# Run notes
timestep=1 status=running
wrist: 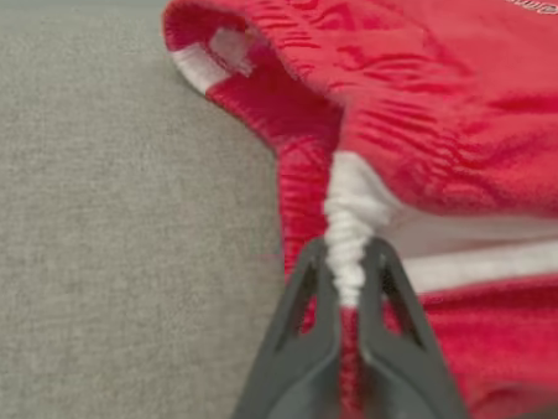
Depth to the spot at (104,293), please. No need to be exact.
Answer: 15 cm.
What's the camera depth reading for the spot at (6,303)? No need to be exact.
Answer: 15 cm.
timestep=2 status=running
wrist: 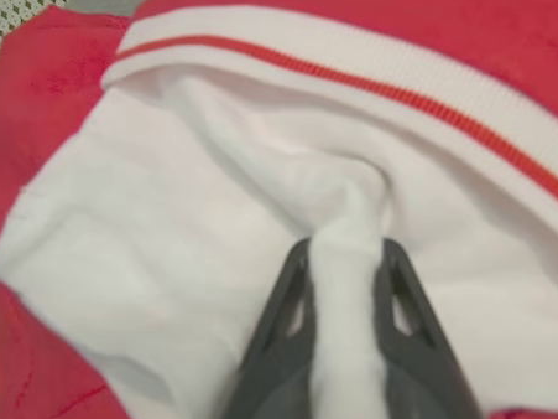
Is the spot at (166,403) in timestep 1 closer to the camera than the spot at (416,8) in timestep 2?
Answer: No.
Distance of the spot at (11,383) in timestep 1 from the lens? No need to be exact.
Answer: 13 cm.
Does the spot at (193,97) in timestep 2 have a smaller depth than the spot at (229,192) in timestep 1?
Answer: Yes.
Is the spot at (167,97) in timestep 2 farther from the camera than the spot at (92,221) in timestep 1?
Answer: No.
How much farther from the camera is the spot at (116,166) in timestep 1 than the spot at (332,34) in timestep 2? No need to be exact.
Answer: 9 cm.
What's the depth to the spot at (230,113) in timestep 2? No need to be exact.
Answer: 11 cm.
